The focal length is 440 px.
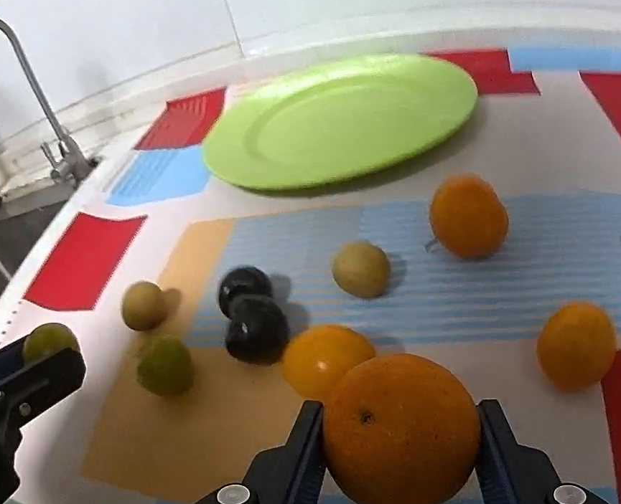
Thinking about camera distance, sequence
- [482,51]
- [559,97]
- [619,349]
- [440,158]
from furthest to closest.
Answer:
[482,51] > [559,97] > [440,158] > [619,349]

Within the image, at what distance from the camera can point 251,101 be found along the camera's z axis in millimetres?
404

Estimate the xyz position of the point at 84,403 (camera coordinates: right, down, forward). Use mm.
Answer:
(-132, 80, 217)

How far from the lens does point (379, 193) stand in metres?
0.272

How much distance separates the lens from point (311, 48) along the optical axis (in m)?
0.425

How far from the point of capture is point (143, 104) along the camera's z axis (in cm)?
51.2

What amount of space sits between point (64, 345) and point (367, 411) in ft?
0.433

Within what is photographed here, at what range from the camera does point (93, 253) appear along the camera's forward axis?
0.324 meters

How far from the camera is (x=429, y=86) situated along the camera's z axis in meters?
0.342

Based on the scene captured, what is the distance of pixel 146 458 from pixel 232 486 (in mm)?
129

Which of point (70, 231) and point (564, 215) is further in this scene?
point (70, 231)

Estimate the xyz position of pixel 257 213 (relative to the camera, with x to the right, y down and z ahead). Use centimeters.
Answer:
(-3.6, -2.6, 29.3)

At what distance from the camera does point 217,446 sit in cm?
17.6

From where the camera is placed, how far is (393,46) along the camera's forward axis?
40.2 cm

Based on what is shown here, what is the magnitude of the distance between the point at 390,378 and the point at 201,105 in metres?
0.440

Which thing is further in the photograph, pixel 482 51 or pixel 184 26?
pixel 184 26

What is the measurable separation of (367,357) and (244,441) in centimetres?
6.6

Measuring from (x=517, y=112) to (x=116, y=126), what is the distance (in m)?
0.488

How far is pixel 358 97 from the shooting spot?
1.224ft

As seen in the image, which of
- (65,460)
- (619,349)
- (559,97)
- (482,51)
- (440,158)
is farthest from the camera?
(482,51)

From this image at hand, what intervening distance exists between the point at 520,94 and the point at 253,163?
0.738 ft

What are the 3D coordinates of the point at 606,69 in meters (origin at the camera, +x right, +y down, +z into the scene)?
(0.266, -0.184, 0.323)

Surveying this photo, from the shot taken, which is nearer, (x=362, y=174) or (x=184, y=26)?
(x=362, y=174)
